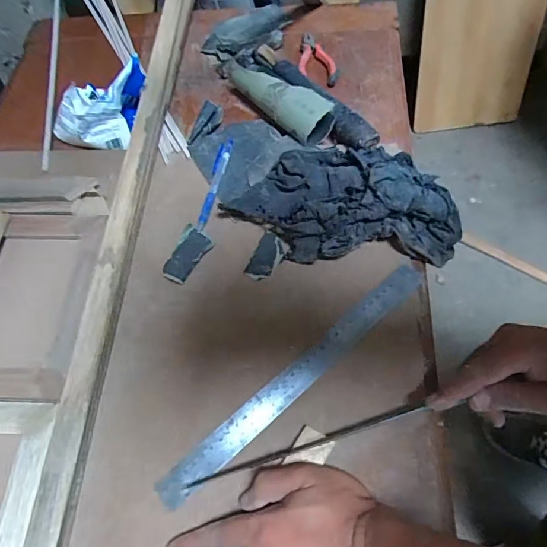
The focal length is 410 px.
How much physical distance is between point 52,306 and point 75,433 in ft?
0.452

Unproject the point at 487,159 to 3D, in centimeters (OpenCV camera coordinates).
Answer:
(72.7, -38.6, 140.4)

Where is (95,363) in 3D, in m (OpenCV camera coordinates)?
(-0.172, 0.087, 0.399)

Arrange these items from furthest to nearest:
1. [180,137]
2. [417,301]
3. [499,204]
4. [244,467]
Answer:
[499,204] > [180,137] > [417,301] > [244,467]

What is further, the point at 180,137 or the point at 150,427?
the point at 180,137

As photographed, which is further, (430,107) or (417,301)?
(430,107)

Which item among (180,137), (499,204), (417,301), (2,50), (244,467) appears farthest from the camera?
(499,204)

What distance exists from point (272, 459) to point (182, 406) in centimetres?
9.9

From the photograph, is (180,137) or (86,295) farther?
(180,137)

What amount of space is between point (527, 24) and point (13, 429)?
1688 mm

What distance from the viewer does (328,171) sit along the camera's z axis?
447 millimetres

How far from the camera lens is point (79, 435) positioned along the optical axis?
37.1cm

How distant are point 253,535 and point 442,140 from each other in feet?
4.793

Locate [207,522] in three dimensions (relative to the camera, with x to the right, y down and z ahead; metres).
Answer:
(-0.056, 0.210, 0.348)

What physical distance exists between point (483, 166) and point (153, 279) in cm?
130.4

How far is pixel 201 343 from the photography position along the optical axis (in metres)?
0.424

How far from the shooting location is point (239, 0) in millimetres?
892

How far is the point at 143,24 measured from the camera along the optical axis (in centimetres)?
65.2

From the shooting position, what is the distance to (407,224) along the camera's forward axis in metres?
0.435

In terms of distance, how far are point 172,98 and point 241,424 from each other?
1.475 ft

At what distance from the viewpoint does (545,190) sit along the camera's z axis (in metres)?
1.334

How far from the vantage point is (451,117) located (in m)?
1.443

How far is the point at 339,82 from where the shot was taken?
582mm
